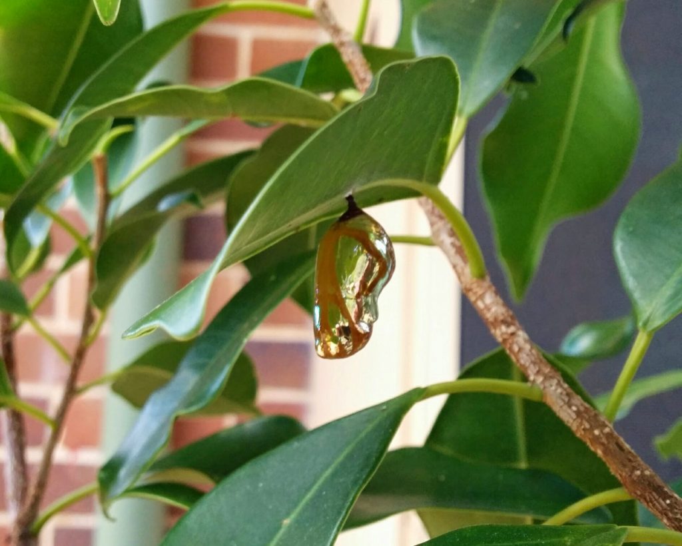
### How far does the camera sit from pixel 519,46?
162 mm

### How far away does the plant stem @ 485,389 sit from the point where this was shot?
156 mm

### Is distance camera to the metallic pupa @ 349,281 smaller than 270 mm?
yes

